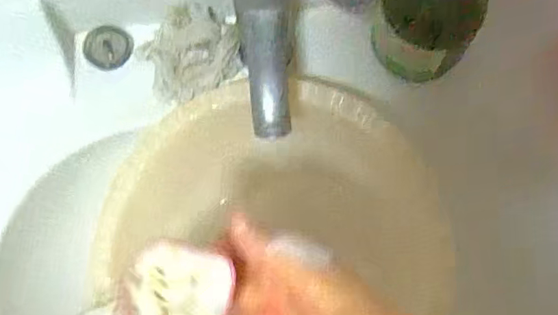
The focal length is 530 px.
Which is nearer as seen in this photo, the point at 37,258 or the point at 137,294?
the point at 137,294

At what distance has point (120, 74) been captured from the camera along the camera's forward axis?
1.603ft

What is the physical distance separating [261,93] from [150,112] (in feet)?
0.497

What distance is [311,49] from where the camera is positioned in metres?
0.497

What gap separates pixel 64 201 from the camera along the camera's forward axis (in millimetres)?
472

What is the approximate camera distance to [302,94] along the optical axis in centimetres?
43.7

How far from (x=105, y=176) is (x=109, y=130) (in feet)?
0.158

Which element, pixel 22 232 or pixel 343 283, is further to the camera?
pixel 22 232

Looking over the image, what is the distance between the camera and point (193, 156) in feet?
1.604

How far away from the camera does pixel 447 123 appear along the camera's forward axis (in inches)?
18.86

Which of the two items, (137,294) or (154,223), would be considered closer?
(137,294)

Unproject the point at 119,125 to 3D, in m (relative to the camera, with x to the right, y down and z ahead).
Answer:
(-0.147, -0.029, 0.500)

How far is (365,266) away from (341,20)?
22.4cm

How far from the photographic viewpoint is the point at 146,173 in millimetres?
484

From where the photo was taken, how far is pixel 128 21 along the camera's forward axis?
504 mm

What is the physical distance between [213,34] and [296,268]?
26.3cm

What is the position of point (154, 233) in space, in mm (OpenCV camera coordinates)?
(-113, 69, 488)

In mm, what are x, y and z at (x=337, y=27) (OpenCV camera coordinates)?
(54, -119, 491)

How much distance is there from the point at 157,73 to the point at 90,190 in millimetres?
119

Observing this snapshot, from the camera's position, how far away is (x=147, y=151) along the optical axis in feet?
1.587

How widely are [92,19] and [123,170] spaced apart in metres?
0.139
